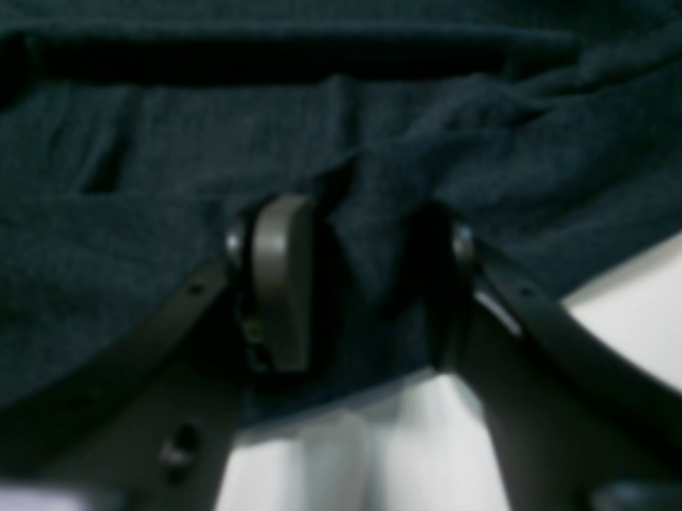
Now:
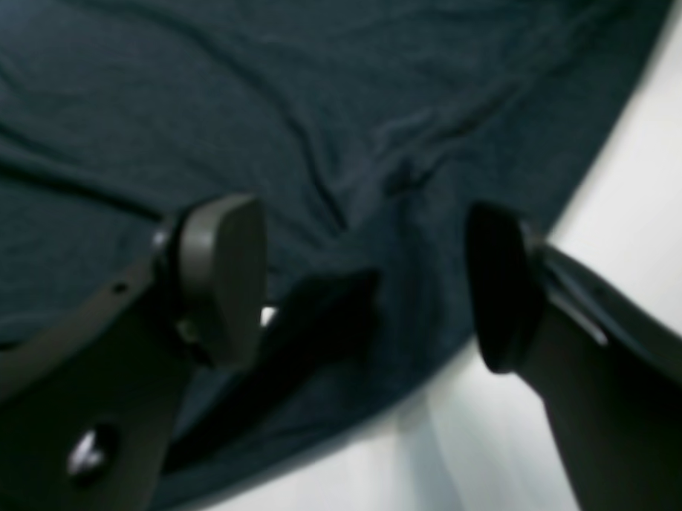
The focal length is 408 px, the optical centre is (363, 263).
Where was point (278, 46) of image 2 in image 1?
out of view
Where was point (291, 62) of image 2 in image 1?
out of view
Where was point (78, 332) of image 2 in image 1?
on the gripper
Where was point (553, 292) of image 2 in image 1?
on the gripper
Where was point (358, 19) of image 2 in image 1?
out of view
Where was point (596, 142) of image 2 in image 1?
out of view
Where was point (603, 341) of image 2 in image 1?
on the gripper
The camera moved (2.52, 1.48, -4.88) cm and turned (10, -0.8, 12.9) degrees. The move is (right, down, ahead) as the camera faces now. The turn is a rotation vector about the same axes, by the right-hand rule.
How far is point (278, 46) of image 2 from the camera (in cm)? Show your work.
Match in image 1: out of view, so can't triangulate
Depth by eye ~ 22.0 cm
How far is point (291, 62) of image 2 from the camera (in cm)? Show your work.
Match in image 1: out of view, so can't triangulate
Depth by eye ~ 21.5 cm
